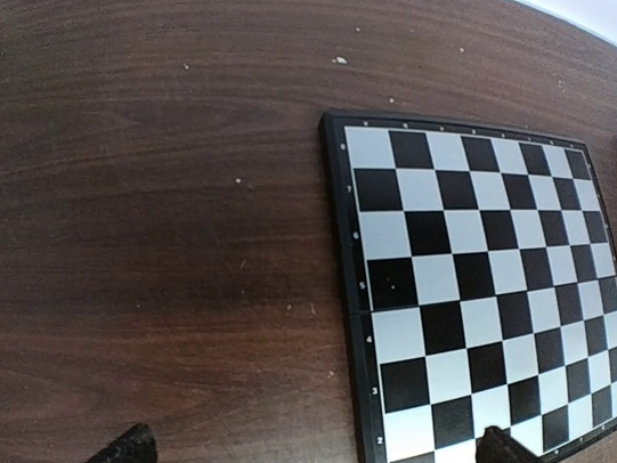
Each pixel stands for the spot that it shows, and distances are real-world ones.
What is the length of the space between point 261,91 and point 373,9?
6.31 inches

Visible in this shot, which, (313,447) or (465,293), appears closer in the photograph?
(313,447)

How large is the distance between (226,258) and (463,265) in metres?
0.16

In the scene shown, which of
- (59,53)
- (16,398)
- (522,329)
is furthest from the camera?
(59,53)

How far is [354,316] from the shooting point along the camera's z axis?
0.742 ft

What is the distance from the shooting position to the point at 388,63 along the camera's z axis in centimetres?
31.4

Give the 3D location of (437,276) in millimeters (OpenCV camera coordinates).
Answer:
(85, 29, 243)

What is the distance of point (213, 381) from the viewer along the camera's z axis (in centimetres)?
21.5

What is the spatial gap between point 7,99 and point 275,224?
255mm

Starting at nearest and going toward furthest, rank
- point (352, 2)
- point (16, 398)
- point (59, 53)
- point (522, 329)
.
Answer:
1. point (16, 398)
2. point (522, 329)
3. point (59, 53)
4. point (352, 2)

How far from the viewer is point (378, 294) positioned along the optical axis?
0.23 meters

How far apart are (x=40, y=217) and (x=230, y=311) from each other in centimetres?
15.1

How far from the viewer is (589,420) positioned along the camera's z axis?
231 millimetres

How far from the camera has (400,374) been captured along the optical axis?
0.22 metres

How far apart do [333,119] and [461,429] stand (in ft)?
0.75

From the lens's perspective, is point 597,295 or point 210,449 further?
point 597,295

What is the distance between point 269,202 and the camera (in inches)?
10.03

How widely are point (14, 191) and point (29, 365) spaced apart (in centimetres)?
12.5

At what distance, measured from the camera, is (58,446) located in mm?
181

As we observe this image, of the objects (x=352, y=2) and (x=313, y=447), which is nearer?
(x=313, y=447)

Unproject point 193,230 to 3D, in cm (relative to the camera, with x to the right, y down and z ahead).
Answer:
(-7.4, -0.1, 24.0)

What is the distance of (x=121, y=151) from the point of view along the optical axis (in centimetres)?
24.7

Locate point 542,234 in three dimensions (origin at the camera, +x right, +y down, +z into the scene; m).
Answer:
(0.188, 0.000, 0.271)
